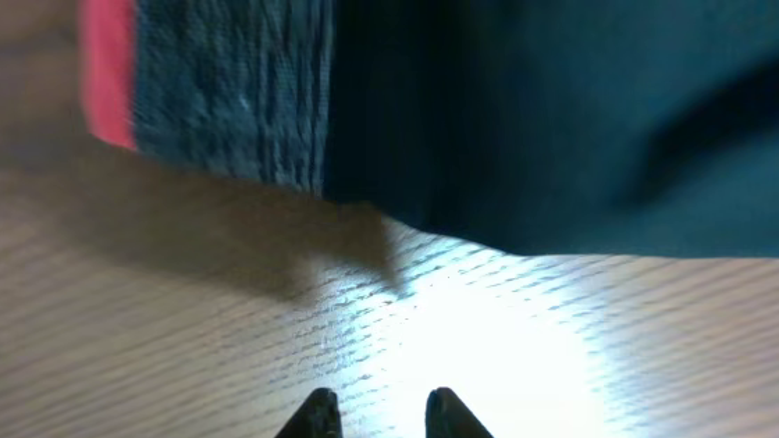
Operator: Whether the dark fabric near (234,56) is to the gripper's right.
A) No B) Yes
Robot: A
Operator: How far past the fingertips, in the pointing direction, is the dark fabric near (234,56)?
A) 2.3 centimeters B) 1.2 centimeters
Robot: A
